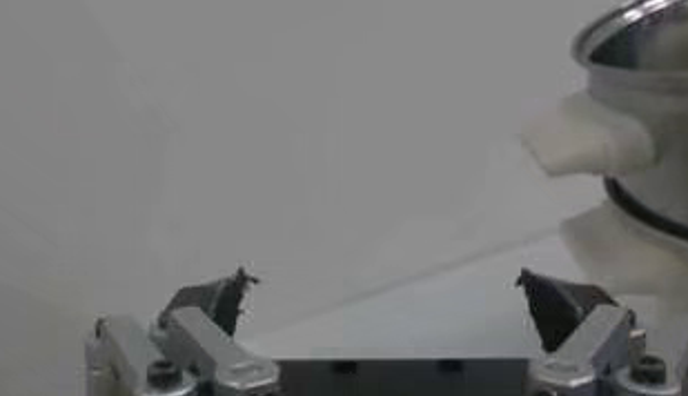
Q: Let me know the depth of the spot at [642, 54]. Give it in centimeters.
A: 40.7cm.
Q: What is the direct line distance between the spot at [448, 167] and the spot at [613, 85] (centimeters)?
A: 36.1cm.
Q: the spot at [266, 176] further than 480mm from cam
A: Yes.
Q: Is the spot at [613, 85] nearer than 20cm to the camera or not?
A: No.
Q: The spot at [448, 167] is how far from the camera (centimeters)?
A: 67.4cm.
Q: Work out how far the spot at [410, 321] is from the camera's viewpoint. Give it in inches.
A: 24.9in.
